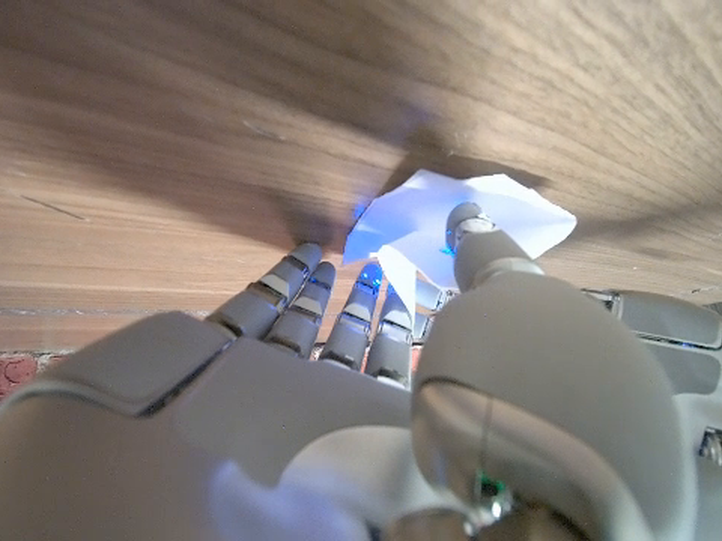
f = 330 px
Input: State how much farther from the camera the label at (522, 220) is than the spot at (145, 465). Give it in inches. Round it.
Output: around 3 inches
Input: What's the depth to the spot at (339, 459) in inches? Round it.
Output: around 2 inches
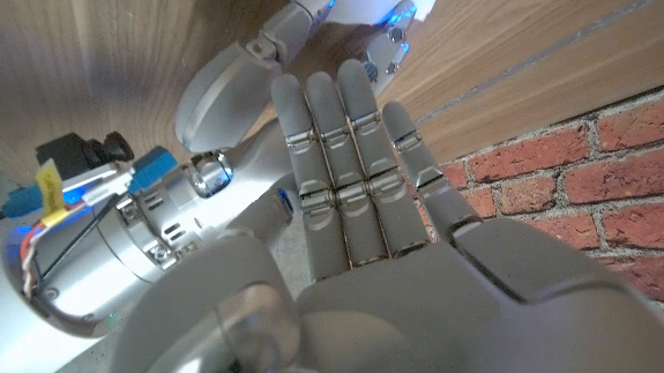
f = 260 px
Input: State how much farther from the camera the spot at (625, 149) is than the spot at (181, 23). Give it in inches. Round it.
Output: around 8 inches
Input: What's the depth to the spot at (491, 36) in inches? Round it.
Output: around 9 inches
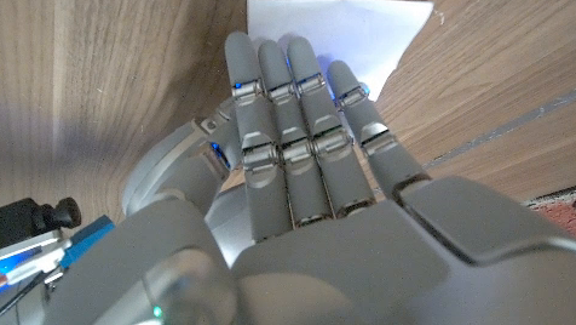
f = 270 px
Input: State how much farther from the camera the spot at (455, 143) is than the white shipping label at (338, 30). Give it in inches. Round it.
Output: around 5 inches
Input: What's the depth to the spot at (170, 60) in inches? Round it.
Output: around 7 inches
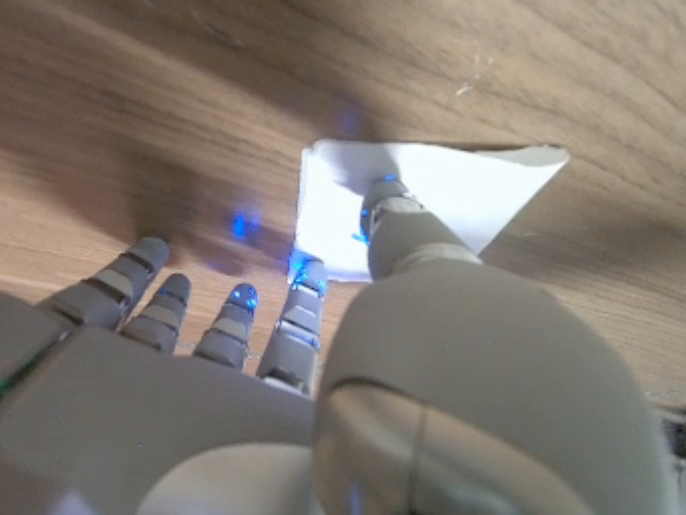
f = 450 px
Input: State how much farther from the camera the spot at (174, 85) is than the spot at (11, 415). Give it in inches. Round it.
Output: around 2 inches
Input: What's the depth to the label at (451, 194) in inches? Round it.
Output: around 6 inches
